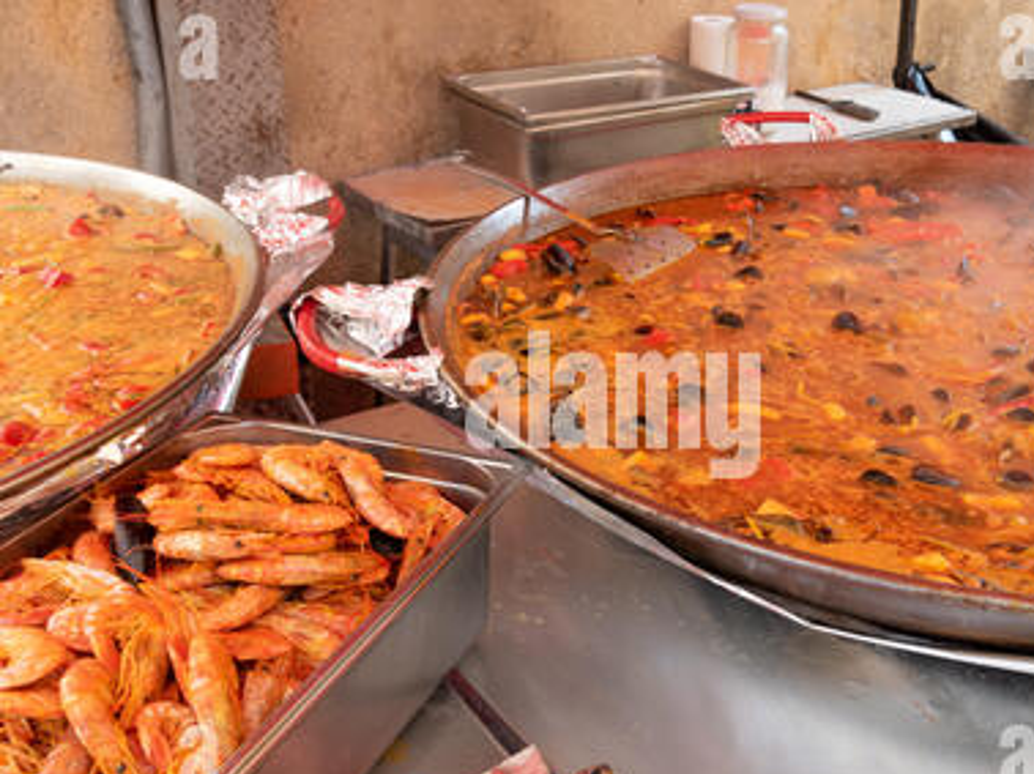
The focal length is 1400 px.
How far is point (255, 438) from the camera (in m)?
1.311
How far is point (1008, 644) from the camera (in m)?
1.142
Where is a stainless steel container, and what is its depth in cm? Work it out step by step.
Pixel: (589, 116)
Edges: (460, 127), (750, 97)
Size in the image = √((750 - 460)² + (127 - 97)²) = 292 px
Real size ≈ 45.2 cm
Depth = focal length × real size / size in the image = 1400 × 45.2 / 292 = 216.7 cm
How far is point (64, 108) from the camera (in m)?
1.970
